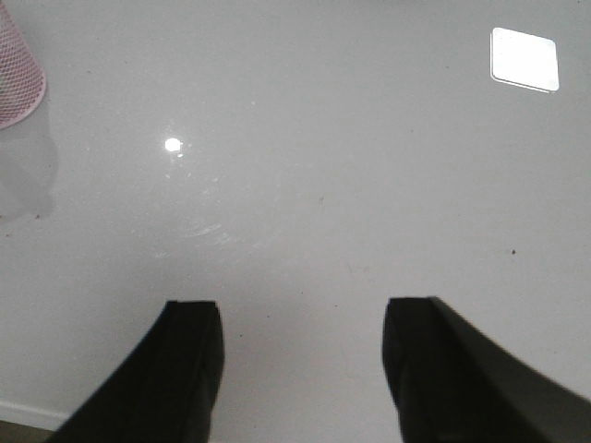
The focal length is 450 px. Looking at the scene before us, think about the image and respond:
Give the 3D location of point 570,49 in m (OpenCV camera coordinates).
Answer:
(0.270, -0.157, 0.445)

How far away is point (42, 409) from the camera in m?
0.267

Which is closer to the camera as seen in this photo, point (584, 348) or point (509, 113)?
point (584, 348)

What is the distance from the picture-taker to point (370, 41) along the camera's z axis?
0.419 metres

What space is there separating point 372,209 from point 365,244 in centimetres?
2.9

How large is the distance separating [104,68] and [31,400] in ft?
0.817

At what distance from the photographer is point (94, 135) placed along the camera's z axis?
346mm

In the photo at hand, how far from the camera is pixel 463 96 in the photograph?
40.4 centimetres

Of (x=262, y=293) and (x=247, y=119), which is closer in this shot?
(x=262, y=293)

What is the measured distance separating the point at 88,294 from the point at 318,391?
160 mm

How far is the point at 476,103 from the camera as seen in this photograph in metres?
0.402

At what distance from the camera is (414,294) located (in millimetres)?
321

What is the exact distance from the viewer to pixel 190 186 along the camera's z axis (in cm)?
33.6

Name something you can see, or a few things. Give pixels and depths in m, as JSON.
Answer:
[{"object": "pink holder", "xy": [18, 78], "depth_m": 0.321}]

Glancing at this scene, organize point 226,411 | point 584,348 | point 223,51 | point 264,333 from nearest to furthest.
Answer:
1. point 226,411
2. point 264,333
3. point 584,348
4. point 223,51

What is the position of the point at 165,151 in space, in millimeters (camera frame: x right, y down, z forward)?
(-96, -45, 346)

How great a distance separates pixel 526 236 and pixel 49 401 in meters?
0.344

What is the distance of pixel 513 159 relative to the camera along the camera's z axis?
381 mm
